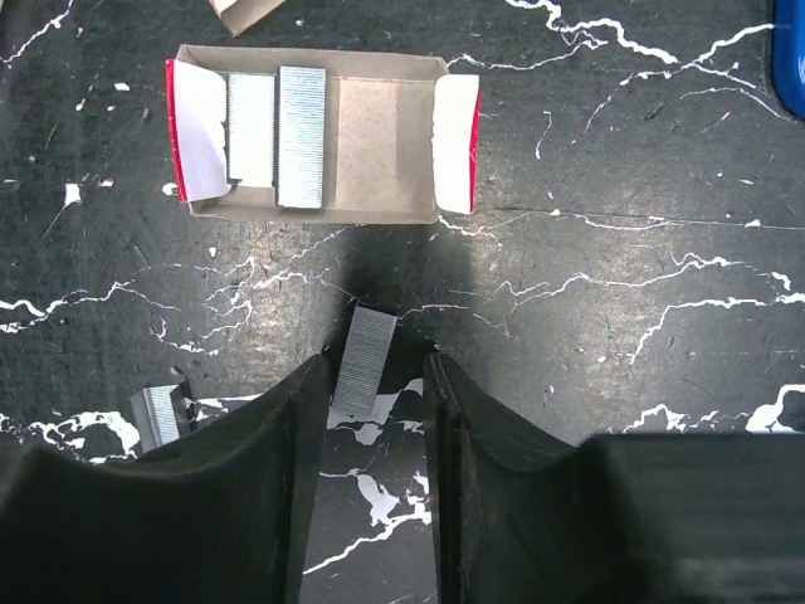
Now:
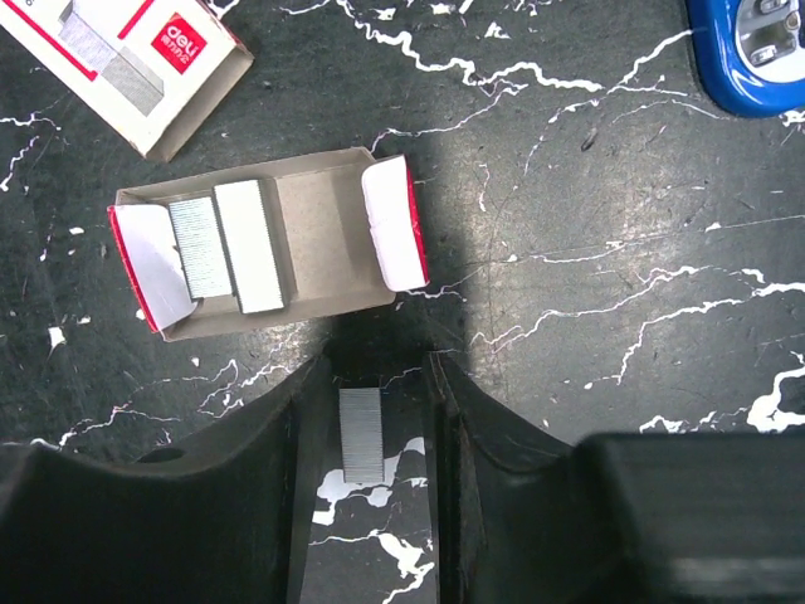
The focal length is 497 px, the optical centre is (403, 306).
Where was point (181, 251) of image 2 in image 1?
[229, 128]
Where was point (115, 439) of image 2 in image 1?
[107, 318]
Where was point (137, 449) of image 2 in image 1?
[128, 334]
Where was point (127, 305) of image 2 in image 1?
[156, 176]
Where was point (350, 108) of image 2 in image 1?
[430, 25]
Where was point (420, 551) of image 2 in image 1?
[396, 501]
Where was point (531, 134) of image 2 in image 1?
[600, 91]
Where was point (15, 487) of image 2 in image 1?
on the gripper
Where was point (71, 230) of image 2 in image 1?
[116, 85]
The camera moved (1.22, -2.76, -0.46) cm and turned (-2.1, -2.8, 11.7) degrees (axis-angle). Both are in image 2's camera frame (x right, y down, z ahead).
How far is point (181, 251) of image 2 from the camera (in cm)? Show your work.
In image 1: (229, 128)
Lens distortion: small
With the camera's turn undone = (229, 128) rotated by (2.1, 2.8, -11.7) degrees = (220, 147)
Shift in y = 147 - 251 = -104 px
Pixels from centre = 147 - 306 = -159 px
Depth = (focal length × move down - pixels from centre × move ahead) / shift = (497 × (-2.76) - (-159) × (-0.46)) / (-104) = (-1371.72 - 73.14) / (-104) = -1444.86 / (-104) = 13.9 cm
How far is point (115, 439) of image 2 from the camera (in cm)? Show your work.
In image 1: (107, 318)
Lens distortion: small
With the camera's turn undone = (107, 318) rotated by (2.1, 2.8, -11.7) degrees = (146, 355)
Shift in y = 355 - 439 = -84 px
Pixels from centre = 355 - 306 = 49 px
Depth = (focal length × move down - pixels from centre × move ahead) / shift = (497 × (-2.76) - 49 × (-0.46)) / (-84) = (-1371.72 - (-22.54)) / (-84) = -1349.18 / (-84) = 16.1 cm
